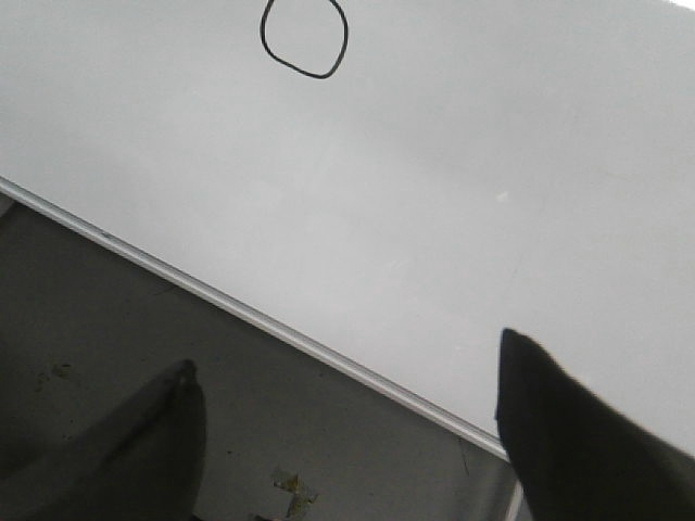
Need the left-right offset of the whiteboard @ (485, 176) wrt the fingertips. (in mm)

Best guess: 92mm to the right.

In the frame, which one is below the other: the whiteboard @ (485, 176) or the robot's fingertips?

The robot's fingertips appear below the whiteboard @ (485, 176) in the frame.

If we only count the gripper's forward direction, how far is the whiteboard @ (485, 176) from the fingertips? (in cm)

Looks like 24.7cm.

